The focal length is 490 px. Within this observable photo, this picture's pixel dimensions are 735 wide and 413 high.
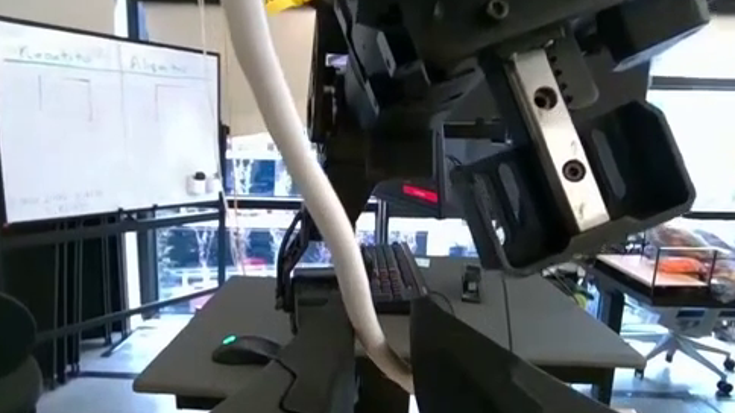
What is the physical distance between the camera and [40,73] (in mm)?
2093

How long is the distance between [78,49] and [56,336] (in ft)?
4.507

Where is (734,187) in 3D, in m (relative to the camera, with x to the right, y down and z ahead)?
(2.446, -0.121, 3.411)

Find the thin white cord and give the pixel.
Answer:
(295,158)

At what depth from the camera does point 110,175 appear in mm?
2388

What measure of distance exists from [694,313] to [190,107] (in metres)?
3.054

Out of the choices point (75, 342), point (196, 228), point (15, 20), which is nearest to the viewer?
point (15, 20)

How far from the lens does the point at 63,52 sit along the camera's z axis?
7.086ft

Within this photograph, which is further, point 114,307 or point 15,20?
point 114,307

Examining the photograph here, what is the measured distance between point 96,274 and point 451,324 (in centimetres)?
292.4

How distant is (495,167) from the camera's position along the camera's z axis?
5.54 inches

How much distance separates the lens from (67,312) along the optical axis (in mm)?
2360

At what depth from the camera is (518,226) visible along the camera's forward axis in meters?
0.136

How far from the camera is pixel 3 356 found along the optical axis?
1026mm

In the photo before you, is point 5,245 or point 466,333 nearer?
point 466,333

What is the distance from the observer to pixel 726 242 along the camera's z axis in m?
1.999

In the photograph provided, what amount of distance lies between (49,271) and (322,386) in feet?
8.864

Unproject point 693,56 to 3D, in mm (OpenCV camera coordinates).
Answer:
(2079, -952, 3297)
